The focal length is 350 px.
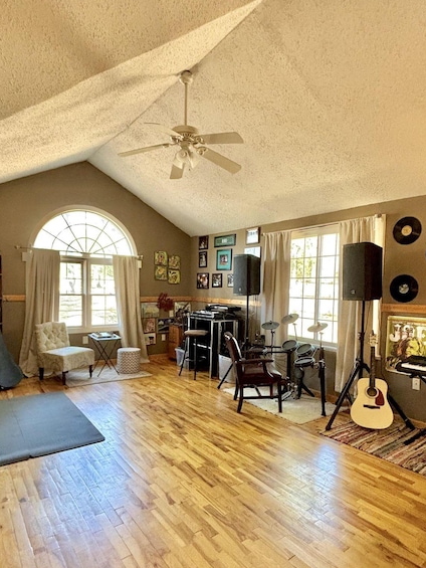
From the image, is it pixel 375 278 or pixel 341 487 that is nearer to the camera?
pixel 341 487

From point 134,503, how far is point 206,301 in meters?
4.61

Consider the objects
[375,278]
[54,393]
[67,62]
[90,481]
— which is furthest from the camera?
[54,393]

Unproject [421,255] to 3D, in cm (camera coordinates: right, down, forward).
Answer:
(213, -28, 349)

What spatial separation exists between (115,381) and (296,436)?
9.32ft

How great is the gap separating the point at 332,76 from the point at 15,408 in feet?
14.4

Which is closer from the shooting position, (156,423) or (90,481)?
(90,481)

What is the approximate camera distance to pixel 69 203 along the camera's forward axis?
5746 millimetres

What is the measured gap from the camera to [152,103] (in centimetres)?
369

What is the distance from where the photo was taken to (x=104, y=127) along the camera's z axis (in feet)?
12.3

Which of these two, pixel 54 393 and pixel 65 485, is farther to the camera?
pixel 54 393

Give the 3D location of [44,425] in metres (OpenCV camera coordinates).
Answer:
(-1.65, 1.40, 3.37)

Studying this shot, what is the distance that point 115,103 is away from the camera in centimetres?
308

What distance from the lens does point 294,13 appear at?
229cm

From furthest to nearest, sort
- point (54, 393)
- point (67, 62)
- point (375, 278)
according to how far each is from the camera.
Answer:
point (54, 393)
point (375, 278)
point (67, 62)

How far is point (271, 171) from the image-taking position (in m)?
4.09

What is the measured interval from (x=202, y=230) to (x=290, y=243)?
2.15 m

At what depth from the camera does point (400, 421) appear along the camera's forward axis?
11.5ft

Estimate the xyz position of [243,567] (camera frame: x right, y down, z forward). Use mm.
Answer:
(152, 1401, 1635)

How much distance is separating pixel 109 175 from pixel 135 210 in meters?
0.71

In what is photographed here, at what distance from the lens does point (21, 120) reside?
8.32 ft

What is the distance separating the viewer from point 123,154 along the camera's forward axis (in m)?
3.10

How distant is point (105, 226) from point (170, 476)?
468 centimetres
